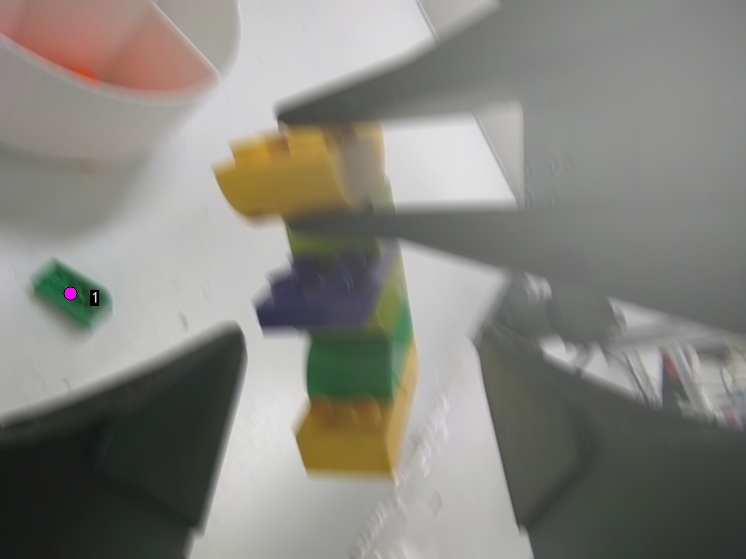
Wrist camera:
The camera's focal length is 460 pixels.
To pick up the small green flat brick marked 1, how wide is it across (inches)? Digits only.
0.8

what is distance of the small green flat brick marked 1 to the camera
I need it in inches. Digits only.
9.0

